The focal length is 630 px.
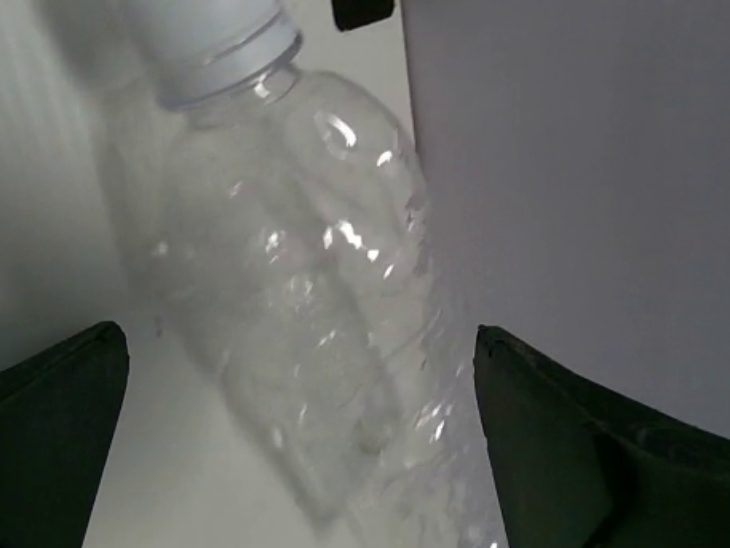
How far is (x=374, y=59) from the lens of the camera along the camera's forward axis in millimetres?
212

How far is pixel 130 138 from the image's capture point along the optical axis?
14.3 centimetres

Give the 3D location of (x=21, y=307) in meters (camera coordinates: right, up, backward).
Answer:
(-0.073, -0.007, -0.129)

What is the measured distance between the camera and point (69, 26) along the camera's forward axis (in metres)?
0.127

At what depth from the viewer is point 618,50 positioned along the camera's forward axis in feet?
0.626

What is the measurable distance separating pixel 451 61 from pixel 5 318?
166 mm

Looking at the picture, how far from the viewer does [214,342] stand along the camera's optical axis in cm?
17.6

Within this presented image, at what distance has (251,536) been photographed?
0.669 feet

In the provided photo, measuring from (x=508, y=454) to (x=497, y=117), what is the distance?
13.5cm

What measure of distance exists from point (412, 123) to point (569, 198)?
2.52 inches

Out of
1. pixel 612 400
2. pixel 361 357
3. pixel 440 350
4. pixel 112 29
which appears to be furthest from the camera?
pixel 440 350

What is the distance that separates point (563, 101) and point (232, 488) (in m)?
0.162

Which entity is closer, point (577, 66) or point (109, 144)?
point (109, 144)

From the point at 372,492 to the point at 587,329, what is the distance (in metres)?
0.108

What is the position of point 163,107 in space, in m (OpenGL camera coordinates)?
(-0.049, 0.040, -0.148)

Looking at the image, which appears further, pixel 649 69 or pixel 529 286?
pixel 529 286

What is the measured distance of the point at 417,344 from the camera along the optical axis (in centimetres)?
27.0

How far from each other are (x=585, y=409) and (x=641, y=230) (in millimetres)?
137

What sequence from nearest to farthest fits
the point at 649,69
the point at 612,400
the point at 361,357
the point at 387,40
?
1. the point at 612,400
2. the point at 649,69
3. the point at 387,40
4. the point at 361,357

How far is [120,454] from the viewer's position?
0.156 m

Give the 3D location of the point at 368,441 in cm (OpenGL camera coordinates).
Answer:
(0.1, -6.7, -25.2)

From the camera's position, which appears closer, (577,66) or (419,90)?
(577,66)

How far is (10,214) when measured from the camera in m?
0.123
